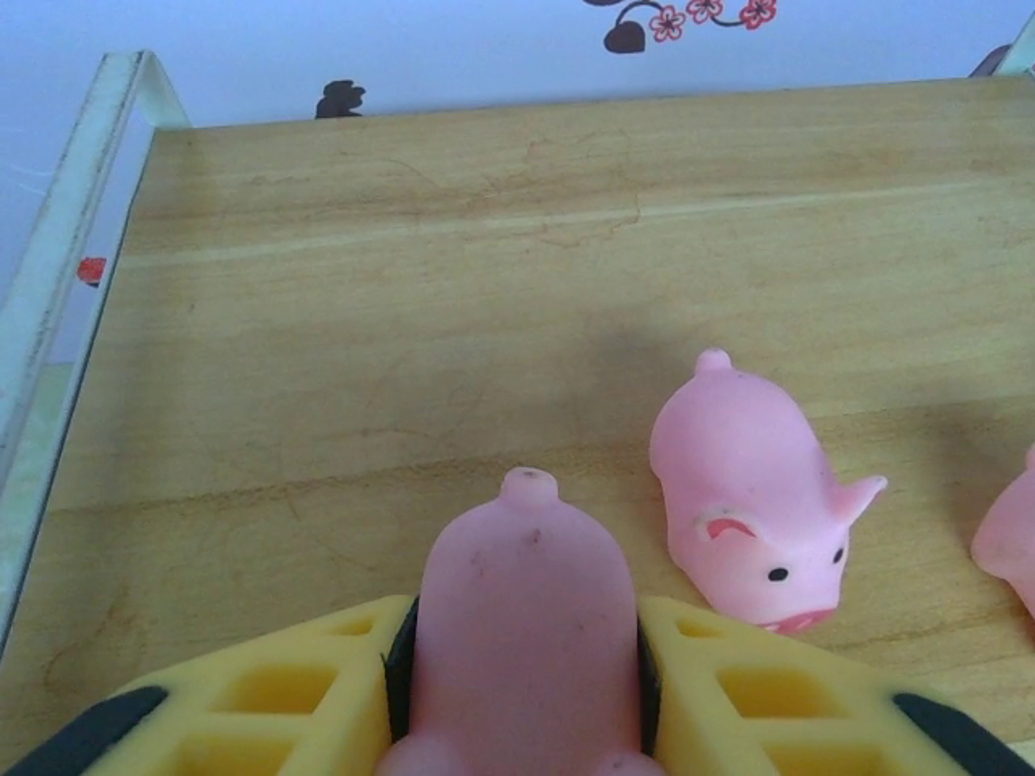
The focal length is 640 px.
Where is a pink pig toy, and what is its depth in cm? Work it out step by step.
Pixel: (760, 510)
Endpoints: (654, 430), (843, 568)
Apparent size = sqrt((843 - 654)^2 + (568 - 430)^2) = 234 px
True size ≈ 4.0 cm
Distance from the camera = focal length * true size / apparent size = 640 * 4.0 / 234 = 10.9 cm
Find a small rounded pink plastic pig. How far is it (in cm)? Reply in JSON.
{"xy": [526, 674], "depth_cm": 7.2}
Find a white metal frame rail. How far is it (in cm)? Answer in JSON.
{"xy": [126, 80], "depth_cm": 16.7}
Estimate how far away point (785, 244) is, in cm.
17.1
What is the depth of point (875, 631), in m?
0.117
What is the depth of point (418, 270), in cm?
16.4
